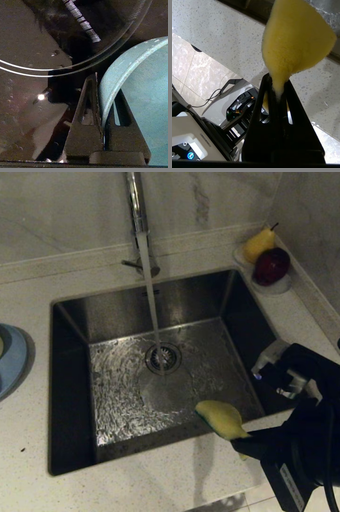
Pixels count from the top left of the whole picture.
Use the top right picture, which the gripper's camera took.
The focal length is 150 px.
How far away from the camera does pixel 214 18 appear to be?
28.2 cm

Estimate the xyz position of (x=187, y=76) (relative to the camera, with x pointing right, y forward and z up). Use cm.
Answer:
(-67.1, 151.6, 7.0)

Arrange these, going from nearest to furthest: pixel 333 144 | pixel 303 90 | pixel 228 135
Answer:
pixel 303 90
pixel 228 135
pixel 333 144

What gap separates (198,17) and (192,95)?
135.6cm

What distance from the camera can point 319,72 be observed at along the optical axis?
222mm

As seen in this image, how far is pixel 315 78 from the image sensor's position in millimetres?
226

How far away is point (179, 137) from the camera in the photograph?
0.982 ft

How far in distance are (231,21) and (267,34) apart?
186mm

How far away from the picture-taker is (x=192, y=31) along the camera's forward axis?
12.18 inches

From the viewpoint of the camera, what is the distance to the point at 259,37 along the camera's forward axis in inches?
9.88

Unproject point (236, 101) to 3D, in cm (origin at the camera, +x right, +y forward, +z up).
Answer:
(-13.6, 106.0, -11.8)

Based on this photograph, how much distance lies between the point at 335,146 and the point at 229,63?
43.33 inches

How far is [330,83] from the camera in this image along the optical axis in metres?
0.22

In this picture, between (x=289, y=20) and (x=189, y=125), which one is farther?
(x=189, y=125)

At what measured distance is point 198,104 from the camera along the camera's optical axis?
59.11 inches

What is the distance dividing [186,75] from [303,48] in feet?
5.22

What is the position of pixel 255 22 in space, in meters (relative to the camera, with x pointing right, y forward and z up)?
(0.000, 0.249, 0.101)

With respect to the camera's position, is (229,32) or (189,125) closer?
(229,32)

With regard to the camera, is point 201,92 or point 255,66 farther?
point 201,92

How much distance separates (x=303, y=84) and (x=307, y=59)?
0.435 feet

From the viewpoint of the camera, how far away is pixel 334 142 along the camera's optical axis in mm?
1056

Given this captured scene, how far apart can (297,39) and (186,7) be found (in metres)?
0.29

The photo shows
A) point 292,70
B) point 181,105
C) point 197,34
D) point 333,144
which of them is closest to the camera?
point 292,70
